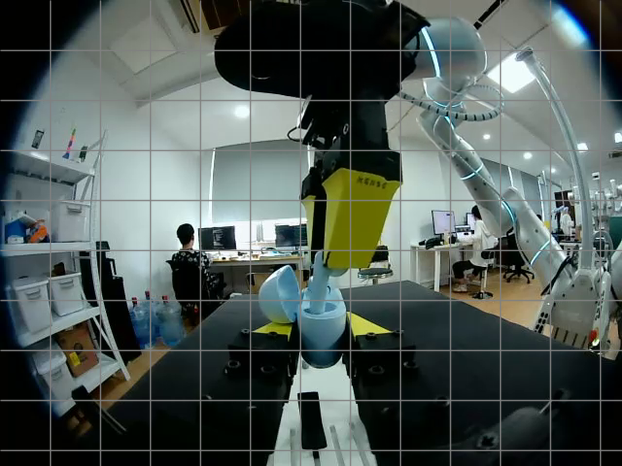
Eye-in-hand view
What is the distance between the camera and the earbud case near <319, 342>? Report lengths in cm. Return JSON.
{"result_cm": 8}
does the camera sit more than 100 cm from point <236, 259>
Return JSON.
{"result": true}
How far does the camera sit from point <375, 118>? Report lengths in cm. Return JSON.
{"result_cm": 7}
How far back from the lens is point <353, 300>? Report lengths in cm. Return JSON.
{"result_cm": 58}
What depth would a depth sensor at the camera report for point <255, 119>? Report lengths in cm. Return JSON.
{"result_cm": 223}
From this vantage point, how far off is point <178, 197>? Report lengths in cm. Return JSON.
{"result_cm": 235}
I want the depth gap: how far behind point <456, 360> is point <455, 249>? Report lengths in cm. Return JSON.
{"result_cm": 280}
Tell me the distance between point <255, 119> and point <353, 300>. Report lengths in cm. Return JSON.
{"result_cm": 255}
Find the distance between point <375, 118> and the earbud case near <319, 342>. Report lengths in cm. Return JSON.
{"result_cm": 10}
